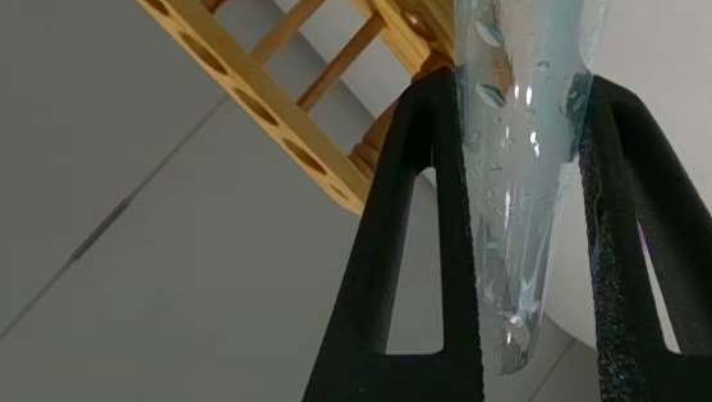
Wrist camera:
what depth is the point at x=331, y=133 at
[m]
0.589
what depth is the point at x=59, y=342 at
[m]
0.537
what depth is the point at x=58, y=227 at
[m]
0.513
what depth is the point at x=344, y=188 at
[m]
0.334
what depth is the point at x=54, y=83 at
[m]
0.484
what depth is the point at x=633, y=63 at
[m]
0.271
